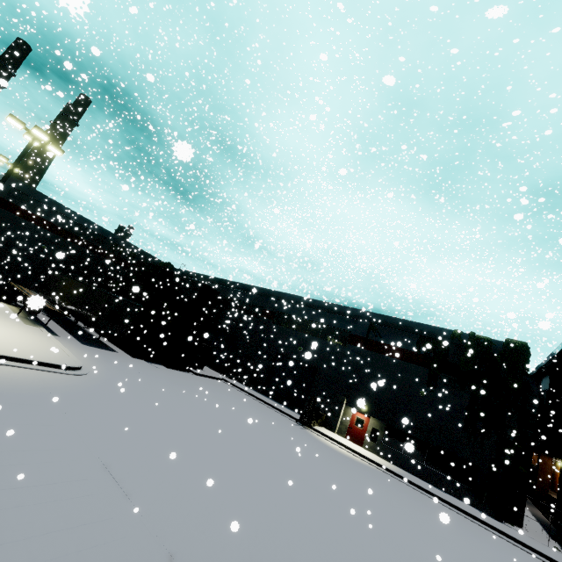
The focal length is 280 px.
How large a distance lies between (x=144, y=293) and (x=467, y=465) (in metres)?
22.8

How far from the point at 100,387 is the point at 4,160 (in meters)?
19.8

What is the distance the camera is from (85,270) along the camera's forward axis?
36.1m

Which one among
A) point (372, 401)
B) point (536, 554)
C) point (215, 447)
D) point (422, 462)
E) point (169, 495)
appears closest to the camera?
point (169, 495)

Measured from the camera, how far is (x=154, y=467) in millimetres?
8328

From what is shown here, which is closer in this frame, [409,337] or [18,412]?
[18,412]

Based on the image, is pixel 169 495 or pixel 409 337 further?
pixel 409 337

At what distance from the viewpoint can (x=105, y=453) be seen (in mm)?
8039

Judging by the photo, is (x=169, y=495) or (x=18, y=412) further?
(x=18, y=412)

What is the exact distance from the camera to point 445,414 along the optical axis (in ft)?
66.6

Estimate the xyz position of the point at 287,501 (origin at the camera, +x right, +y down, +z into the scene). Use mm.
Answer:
(222, 7460, 9492)

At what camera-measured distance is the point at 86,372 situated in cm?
1410

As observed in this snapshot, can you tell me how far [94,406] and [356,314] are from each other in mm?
21453

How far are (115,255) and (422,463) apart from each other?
41356mm

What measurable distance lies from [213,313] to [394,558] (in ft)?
102

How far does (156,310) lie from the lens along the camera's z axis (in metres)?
25.3

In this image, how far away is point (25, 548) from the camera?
456 cm

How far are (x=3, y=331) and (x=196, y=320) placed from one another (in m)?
13.8

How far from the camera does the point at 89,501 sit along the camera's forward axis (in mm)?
6043

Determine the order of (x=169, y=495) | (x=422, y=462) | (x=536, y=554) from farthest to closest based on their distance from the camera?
(x=422, y=462) → (x=536, y=554) → (x=169, y=495)

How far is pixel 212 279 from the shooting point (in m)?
39.8

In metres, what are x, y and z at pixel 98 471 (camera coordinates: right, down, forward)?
(-4.62, 4.85, 7.13)

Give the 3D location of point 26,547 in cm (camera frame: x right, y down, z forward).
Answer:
(-415, 435, 458)
